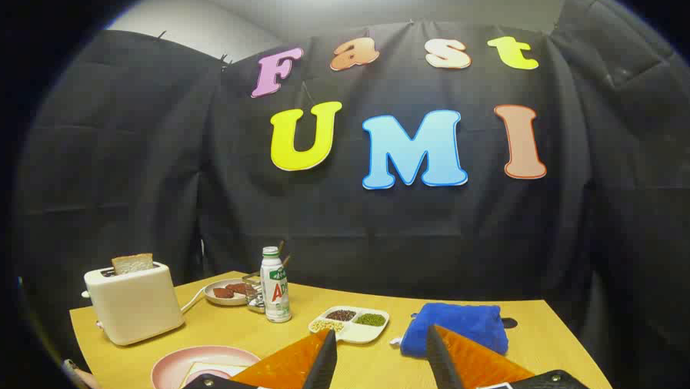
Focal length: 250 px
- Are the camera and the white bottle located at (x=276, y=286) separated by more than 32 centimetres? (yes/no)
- yes
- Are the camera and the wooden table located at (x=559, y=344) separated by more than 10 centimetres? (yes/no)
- yes
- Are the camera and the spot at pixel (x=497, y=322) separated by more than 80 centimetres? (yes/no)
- no
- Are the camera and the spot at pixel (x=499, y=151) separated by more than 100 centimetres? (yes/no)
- no
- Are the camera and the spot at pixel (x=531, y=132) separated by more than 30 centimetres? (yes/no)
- yes
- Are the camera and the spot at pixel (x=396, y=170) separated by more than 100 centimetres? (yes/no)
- no
